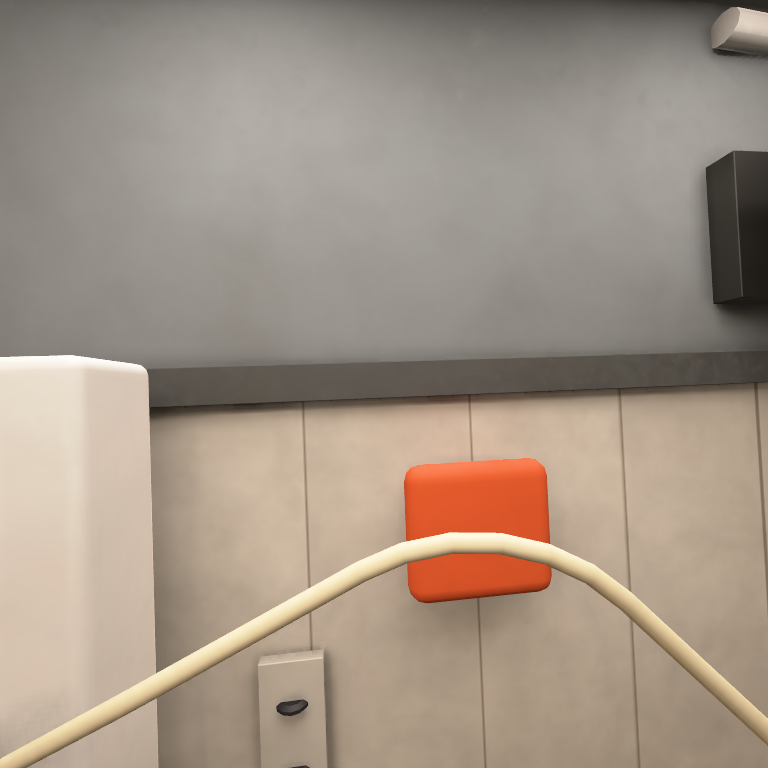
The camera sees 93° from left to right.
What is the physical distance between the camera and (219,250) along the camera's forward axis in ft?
1.91

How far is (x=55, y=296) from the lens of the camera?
0.56m

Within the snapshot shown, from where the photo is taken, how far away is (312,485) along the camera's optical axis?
1.936ft

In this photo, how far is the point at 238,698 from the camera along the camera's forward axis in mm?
570

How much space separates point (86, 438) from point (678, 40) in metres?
1.15

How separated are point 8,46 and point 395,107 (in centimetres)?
60.1

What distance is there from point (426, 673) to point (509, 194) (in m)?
0.83

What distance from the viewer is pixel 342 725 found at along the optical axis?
58.6 centimetres

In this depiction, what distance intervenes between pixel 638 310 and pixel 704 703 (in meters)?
0.72

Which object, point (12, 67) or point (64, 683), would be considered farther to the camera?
point (12, 67)

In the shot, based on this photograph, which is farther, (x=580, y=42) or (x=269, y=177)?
(x=580, y=42)

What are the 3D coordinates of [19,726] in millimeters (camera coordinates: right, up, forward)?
(-342, -321, 340)

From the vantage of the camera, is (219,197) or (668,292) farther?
(668,292)

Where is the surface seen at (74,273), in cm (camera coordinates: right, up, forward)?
(-47.7, 17.0, 55.8)

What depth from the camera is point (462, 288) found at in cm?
62.6

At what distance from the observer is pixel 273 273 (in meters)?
0.59

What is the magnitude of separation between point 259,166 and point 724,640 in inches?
46.13

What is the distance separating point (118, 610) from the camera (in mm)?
401

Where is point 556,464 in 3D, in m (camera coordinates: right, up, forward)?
(0.303, -0.141, 0.637)

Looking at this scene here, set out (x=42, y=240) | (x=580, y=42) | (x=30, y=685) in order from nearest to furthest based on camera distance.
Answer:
(x=30, y=685), (x=42, y=240), (x=580, y=42)

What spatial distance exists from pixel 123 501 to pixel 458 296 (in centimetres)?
55.5

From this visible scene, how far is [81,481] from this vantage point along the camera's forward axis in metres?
0.36

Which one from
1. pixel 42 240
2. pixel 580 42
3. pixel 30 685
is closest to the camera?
pixel 30 685
